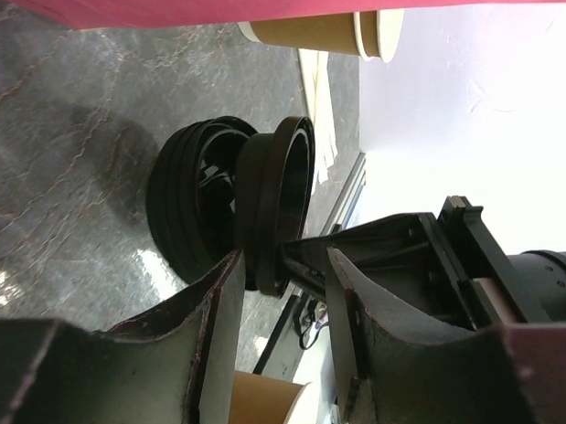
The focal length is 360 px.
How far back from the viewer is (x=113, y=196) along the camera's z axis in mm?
182

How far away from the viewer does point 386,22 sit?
21.9 centimetres

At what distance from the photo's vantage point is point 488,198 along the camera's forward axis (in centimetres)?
70.5

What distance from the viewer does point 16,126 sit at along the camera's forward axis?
136mm

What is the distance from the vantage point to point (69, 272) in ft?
0.545

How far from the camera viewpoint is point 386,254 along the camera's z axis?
0.189 m

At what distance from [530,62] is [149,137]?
0.580 metres

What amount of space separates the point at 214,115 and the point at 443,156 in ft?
1.839

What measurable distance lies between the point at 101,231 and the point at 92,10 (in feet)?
0.349

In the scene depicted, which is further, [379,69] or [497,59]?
[379,69]

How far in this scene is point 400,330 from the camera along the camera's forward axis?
6.9cm

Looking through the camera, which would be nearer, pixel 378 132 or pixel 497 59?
pixel 497 59

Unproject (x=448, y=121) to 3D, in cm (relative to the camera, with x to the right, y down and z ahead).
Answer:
(29.5, -16.1, 63.3)

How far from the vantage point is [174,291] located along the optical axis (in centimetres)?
24.0

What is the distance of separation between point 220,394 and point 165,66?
17.5 cm

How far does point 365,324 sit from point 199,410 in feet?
0.125

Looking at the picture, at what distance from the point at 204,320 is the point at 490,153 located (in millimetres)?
699

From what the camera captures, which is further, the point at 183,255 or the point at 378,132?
the point at 378,132

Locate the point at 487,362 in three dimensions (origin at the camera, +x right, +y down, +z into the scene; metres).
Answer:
(0.020, 0.015, 0.034)

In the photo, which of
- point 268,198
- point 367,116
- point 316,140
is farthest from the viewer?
point 367,116

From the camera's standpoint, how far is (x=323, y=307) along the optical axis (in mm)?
571

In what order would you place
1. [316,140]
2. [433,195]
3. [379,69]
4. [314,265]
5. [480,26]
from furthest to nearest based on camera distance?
[433,195] > [379,69] > [480,26] > [316,140] > [314,265]

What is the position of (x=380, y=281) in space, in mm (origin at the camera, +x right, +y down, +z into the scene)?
(50, 36, 184)
